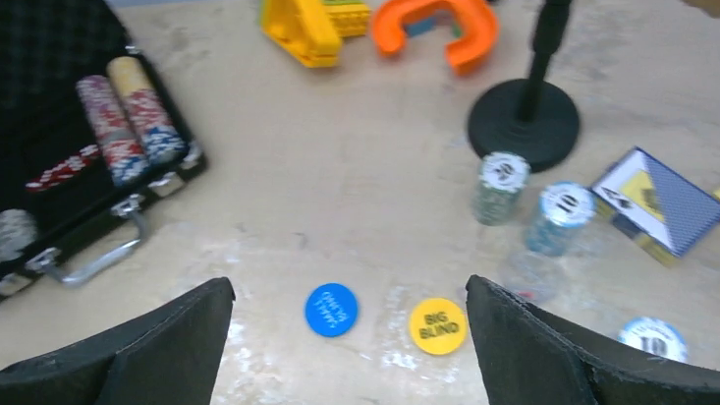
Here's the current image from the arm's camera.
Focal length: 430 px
Question: Could you work out how far sideways the hand must move to line up with the blue disc at (331, 308)?
Answer: Roughly 1.5 centimetres left.

Question: How deep is the case handle relative to the fingertips, in the gripper's pointing direction?
Answer: 24.6 centimetres.

Question: I'm aiming for the case handle: left or right from here?
Answer: Left for the case handle.

